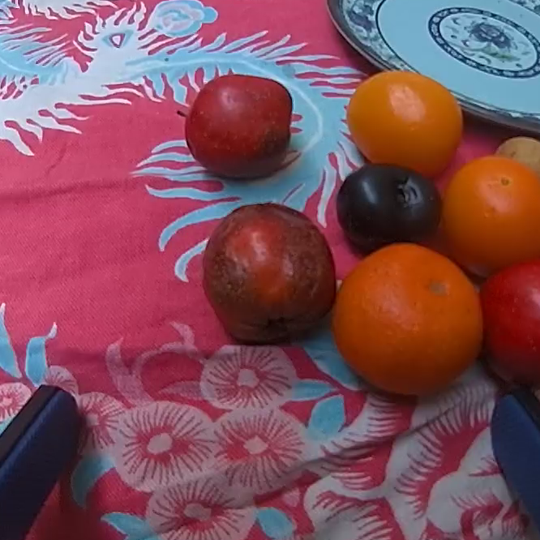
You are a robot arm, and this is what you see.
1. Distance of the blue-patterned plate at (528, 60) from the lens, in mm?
186 millimeters
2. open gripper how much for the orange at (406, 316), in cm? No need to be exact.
3 centimeters
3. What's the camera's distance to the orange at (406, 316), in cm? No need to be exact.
10 centimeters
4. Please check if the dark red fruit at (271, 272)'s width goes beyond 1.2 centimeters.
yes
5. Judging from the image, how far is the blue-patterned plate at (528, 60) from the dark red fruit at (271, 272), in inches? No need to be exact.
6 inches
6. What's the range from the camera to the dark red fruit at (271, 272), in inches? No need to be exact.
4 inches
